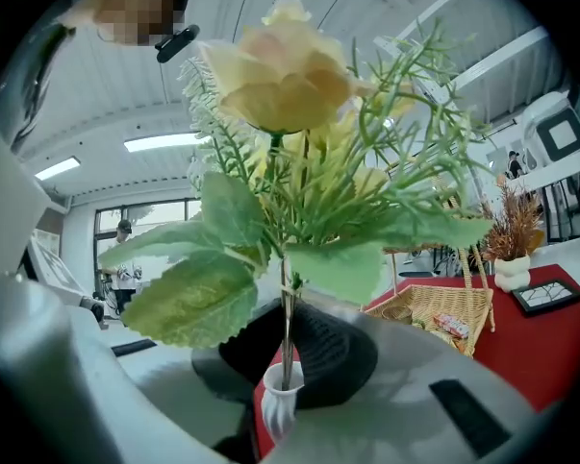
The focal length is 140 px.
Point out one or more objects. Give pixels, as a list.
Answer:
- stems (287, 314)
- blooms (282, 76)

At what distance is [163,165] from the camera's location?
2.097m

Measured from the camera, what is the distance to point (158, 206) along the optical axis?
2580 mm

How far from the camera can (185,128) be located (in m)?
1.495

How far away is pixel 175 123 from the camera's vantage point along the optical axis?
53.66 inches

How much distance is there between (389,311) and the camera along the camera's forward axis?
23.0 centimetres

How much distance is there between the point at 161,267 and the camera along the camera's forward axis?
86.74 inches
